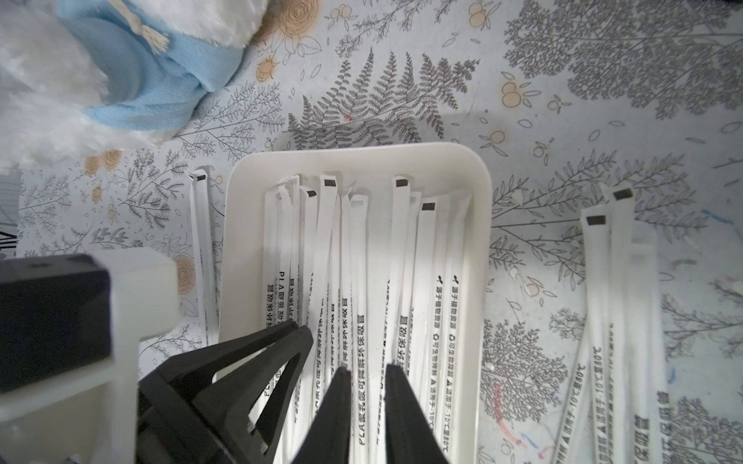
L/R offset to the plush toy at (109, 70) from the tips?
165 millimeters left, more or less.
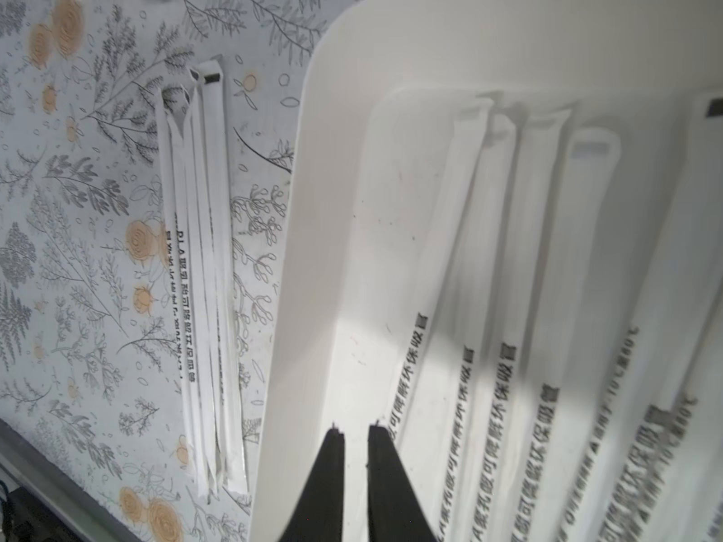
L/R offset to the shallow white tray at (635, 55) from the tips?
82 millimeters right, more or less.
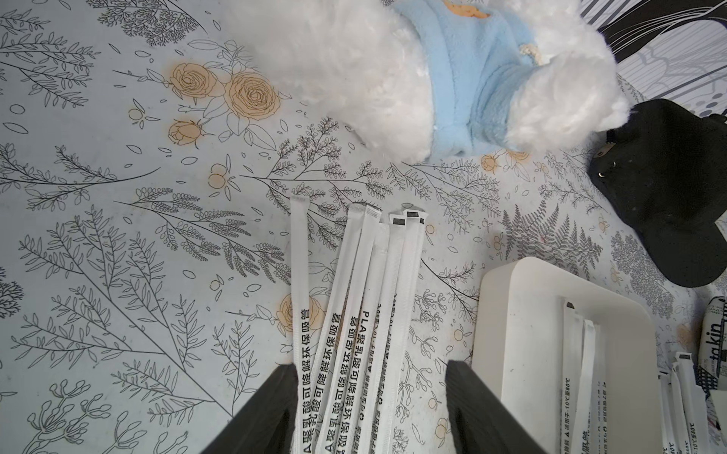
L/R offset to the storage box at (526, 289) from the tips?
156 millimeters right, more or less.
